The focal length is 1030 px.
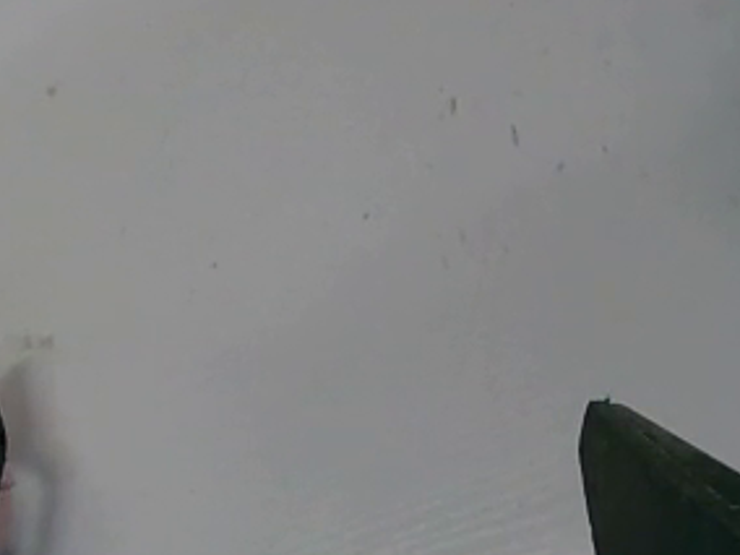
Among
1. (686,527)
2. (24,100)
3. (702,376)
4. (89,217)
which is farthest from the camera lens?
(24,100)

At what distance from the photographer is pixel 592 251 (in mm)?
424

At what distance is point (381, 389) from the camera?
0.45 metres

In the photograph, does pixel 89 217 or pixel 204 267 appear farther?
pixel 89 217

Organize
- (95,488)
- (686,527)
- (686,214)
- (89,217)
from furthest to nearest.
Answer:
(89,217) → (95,488) → (686,214) → (686,527)

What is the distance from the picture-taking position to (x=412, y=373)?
1.449 feet

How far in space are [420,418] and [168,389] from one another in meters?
0.14

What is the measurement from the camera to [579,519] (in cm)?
38.8

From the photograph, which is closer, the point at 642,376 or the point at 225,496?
the point at 642,376

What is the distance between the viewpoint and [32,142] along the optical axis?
615 millimetres

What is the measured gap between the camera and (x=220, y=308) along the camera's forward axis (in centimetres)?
50.3

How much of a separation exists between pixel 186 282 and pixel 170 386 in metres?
0.06

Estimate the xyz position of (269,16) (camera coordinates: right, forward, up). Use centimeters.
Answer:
(-5.5, 55.7, 14.2)

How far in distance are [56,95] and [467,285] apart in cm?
31.5

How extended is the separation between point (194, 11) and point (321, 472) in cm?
28.8

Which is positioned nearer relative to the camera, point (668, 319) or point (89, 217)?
point (668, 319)

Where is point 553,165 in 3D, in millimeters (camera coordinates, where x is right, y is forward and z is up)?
(79, 445, 48)

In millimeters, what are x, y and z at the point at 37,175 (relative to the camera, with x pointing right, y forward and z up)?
(-198, 603, 60)

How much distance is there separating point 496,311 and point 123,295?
21.0 centimetres

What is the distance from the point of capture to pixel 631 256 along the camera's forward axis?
1.361 feet

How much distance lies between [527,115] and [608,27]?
52 mm

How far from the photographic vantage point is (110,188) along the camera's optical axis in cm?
56.9

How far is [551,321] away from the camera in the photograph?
0.42 meters
